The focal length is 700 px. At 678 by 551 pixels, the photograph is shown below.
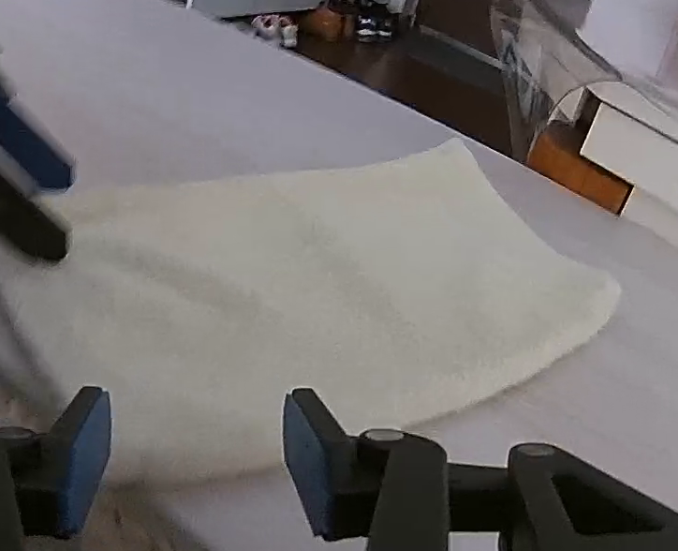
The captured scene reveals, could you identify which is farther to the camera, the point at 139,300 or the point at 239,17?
the point at 239,17

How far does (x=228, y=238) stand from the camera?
290 millimetres

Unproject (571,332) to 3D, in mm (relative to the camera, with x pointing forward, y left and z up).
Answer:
(312, -110, -27)

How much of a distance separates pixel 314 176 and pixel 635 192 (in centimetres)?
24.7

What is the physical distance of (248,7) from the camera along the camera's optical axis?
250.3 centimetres

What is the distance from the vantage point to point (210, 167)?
0.342m

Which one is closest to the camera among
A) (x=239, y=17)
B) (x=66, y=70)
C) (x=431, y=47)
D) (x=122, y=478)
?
(x=122, y=478)

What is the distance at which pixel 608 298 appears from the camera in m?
0.354

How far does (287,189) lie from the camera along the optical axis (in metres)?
0.336

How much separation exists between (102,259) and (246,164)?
0.124m

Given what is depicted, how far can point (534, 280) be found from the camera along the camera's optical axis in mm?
343

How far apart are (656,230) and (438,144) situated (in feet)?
0.567

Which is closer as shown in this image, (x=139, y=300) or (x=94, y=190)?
(x=139, y=300)

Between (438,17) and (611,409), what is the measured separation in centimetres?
353.4

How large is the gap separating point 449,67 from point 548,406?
309.6cm

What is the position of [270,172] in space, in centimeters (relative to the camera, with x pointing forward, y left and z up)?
(35.5, 3.5, 5.3)

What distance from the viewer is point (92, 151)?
321mm

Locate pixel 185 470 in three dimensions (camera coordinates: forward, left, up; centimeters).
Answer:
(18.9, 4.2, -5.6)

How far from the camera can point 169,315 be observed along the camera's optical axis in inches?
9.45

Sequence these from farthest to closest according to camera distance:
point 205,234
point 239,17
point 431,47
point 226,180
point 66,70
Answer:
point 431,47 > point 239,17 > point 66,70 > point 226,180 > point 205,234

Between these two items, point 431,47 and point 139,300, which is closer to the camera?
point 139,300

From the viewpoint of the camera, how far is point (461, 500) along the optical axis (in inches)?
3.61
